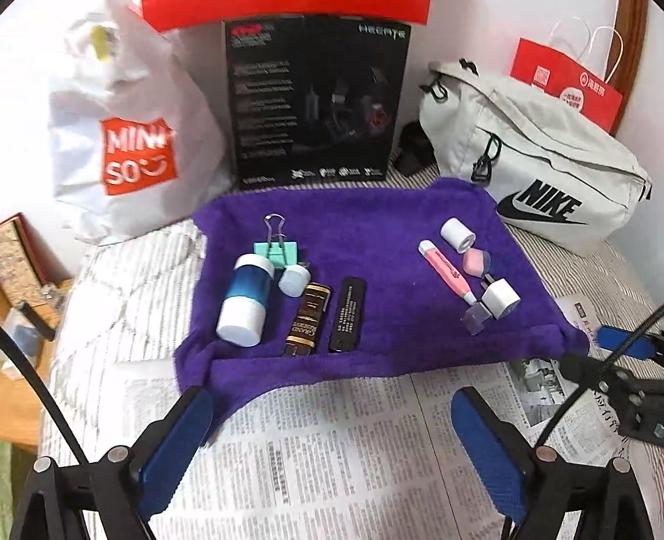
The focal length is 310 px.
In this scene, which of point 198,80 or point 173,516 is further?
point 198,80

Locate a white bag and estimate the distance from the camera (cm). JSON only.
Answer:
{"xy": [128, 140], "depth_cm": 23.7}

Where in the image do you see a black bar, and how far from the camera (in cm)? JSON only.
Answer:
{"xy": [349, 314], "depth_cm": 25.7}

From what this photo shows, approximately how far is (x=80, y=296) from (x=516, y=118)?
57.2 cm

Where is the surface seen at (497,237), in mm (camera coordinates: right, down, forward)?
(199, -44, 333)

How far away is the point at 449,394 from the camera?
22.6 centimetres

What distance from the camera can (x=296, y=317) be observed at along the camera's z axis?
254mm

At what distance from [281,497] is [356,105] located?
0.404 meters

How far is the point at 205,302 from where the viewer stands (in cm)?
23.5

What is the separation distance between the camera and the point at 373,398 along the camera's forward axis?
0.224 metres

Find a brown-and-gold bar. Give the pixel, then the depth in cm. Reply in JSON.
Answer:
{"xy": [307, 319], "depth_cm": 25.3}

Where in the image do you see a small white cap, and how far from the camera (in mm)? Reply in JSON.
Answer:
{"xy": [294, 280], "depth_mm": 271}

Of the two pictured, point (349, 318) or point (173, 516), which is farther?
point (349, 318)

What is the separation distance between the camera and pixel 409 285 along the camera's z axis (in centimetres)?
29.6

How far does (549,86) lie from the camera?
1.071 ft

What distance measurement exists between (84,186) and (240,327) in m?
0.259

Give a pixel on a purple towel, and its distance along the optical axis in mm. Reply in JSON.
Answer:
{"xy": [376, 236], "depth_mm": 342}

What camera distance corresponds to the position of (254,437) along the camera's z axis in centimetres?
19.7

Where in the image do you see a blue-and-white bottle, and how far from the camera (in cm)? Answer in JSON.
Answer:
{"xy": [246, 300], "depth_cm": 23.4}

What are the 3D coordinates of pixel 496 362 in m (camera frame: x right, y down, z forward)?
(0.153, 0.082, 0.246)

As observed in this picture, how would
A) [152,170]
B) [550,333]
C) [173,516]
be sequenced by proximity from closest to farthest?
[173,516] → [550,333] → [152,170]

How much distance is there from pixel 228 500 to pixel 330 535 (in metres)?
0.076

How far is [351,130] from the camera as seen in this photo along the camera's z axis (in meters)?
0.365
